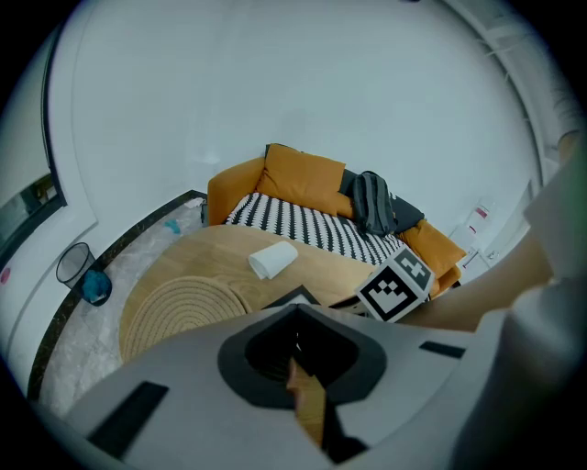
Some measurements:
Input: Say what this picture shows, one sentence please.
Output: A wrist or gripper camera view of a wooden table with a white cup and a round woven mat on it, in front of an orange sofa with a striped seat.
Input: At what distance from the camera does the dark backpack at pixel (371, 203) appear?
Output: Around 85 cm.
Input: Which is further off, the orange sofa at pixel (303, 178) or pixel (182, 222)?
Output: Pixel (182, 222).
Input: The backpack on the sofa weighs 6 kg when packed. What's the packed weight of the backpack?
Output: It weighs 6 kg when packed.
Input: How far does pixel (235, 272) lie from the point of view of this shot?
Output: Around 31 cm.
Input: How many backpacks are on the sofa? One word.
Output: One
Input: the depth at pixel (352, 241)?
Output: Around 72 cm.
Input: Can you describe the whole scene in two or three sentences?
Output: The gripper is over a wooden table that has a woven mat and a white cup lying on its side, with a cube carrying black and white markers close by. Behind the table is an orange sofa with a striped seat, cushions and a dark backpack. A wire bin stands on the floor at the left, by the pale wall.
